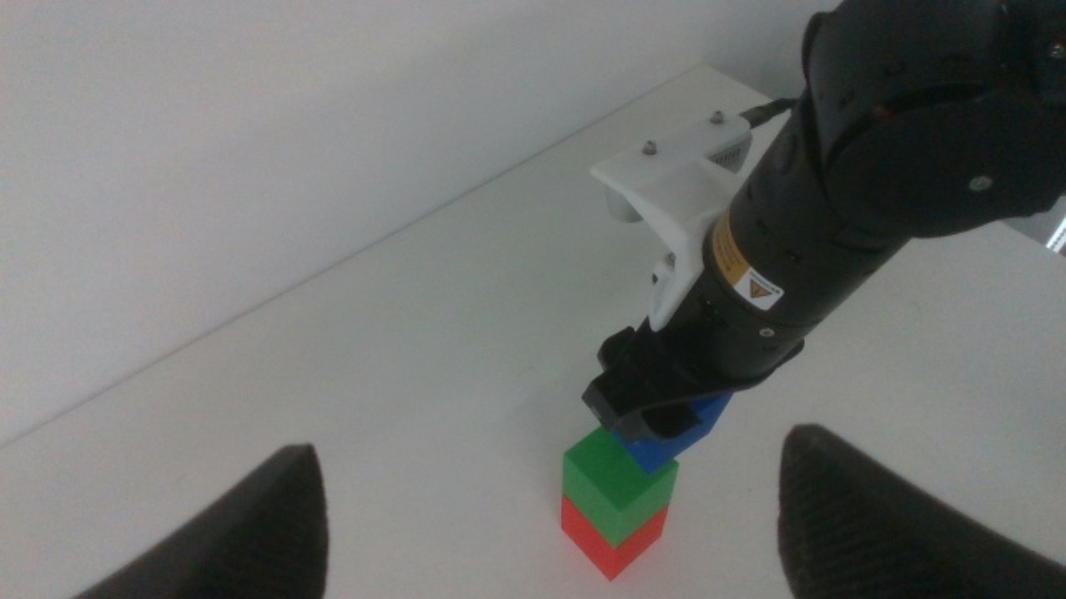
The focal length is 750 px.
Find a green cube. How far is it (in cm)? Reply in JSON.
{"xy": [620, 496], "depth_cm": 42.6}
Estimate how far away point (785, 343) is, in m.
0.299
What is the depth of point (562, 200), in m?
0.780
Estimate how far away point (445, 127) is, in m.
0.685
